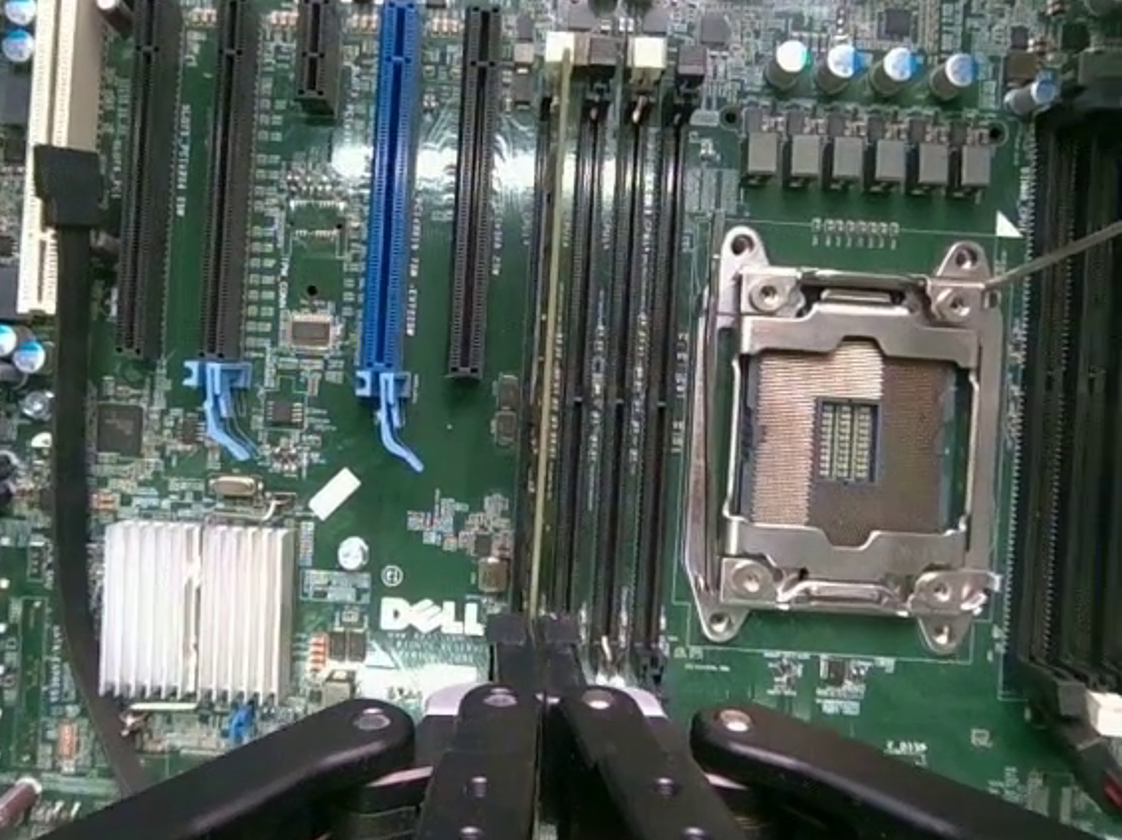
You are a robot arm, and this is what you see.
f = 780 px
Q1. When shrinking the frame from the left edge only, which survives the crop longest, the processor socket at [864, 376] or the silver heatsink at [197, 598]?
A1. the processor socket

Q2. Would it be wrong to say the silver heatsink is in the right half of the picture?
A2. yes

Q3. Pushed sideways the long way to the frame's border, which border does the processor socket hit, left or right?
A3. left

